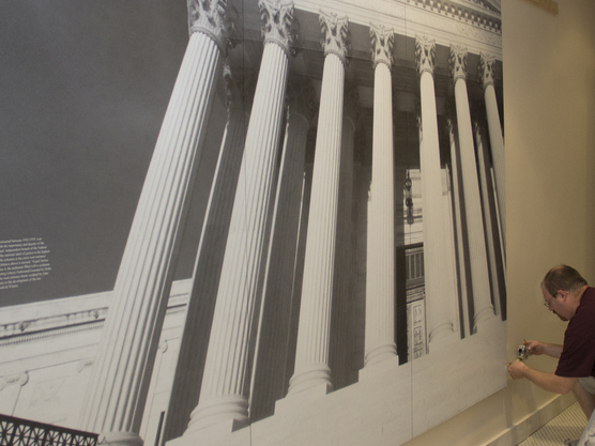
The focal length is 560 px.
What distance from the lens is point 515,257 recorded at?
3.15m

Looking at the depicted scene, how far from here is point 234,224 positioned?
160 centimetres

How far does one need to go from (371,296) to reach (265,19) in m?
1.03

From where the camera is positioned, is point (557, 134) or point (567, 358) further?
point (557, 134)

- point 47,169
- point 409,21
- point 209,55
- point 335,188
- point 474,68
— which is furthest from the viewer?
point 474,68

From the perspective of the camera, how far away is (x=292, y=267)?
179cm

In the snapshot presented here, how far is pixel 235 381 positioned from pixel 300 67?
995 millimetres

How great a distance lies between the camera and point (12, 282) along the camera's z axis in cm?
114

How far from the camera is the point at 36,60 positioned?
46.4 inches

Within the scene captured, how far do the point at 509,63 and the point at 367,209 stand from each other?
5.33 feet

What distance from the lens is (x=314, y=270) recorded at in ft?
6.07

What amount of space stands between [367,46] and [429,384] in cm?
142

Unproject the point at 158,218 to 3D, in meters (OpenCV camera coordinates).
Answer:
(-0.35, -0.01, 1.39)

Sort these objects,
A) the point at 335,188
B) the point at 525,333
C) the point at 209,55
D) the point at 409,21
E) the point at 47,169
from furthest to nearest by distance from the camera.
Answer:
the point at 525,333, the point at 409,21, the point at 335,188, the point at 209,55, the point at 47,169

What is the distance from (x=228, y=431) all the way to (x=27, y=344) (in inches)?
25.7

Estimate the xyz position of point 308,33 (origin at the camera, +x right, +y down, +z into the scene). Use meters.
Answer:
(0.04, -0.63, 1.84)

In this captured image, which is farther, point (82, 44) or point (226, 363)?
point (226, 363)

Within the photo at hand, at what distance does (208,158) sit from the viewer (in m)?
1.53

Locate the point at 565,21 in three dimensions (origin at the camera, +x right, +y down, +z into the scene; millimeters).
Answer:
(1767, -1331, 3746)

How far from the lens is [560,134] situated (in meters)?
3.65

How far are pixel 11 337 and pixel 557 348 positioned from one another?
286 centimetres

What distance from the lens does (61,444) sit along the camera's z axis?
1212 millimetres

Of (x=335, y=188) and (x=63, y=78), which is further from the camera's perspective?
(x=335, y=188)
